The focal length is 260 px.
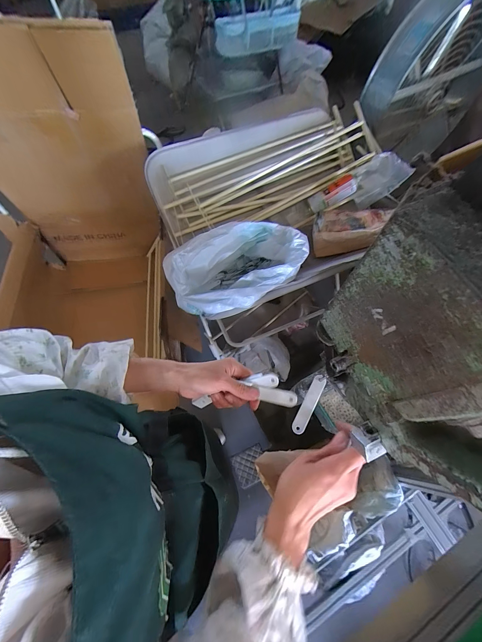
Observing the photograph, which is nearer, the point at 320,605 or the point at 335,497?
the point at 335,497

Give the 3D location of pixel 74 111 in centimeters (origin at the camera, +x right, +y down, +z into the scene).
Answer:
(-53.8, -67.6, 83.5)

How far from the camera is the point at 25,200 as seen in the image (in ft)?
3.69

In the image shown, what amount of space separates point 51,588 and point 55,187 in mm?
1394

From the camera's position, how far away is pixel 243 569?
25.5cm

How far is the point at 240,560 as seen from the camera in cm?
26.4

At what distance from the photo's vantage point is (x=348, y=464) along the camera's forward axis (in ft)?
0.89

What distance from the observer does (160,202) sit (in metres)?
0.90

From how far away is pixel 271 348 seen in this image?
3.627ft

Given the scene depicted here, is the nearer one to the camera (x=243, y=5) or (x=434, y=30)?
(x=434, y=30)

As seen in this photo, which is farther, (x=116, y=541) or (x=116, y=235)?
(x=116, y=235)

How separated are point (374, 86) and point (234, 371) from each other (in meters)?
1.63

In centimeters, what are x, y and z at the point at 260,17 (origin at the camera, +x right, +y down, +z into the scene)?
(13.8, -216.8, 184.3)

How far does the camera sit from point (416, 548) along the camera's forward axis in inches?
39.83

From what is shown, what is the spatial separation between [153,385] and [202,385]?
75 millimetres

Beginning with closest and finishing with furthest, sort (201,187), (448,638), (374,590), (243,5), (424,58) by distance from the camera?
(448,638)
(201,187)
(374,590)
(424,58)
(243,5)

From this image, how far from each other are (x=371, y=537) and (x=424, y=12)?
2.10 meters

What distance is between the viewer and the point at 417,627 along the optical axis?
18.82 inches

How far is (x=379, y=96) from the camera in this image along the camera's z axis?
1.27 m

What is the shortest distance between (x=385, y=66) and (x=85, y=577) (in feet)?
5.97

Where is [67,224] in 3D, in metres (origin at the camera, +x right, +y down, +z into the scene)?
(-0.858, -0.479, 1.280)

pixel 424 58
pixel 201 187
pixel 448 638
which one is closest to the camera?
pixel 448 638

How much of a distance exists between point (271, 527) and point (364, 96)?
1772mm
